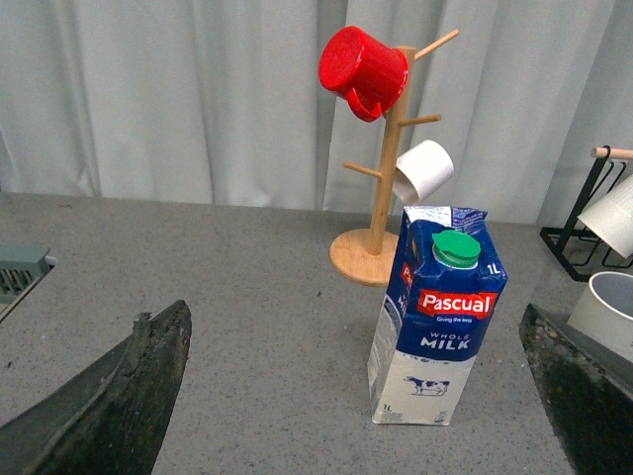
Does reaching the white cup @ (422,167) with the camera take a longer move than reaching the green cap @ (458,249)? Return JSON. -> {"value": "yes"}
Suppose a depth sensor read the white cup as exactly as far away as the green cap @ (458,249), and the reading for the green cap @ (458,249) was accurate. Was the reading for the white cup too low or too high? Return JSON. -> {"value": "too low"}
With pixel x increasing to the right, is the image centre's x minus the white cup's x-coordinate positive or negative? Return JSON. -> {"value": "negative"}
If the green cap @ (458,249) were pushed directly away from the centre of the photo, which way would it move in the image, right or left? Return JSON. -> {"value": "right"}
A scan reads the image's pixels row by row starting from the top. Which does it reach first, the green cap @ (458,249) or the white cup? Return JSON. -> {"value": "the white cup"}
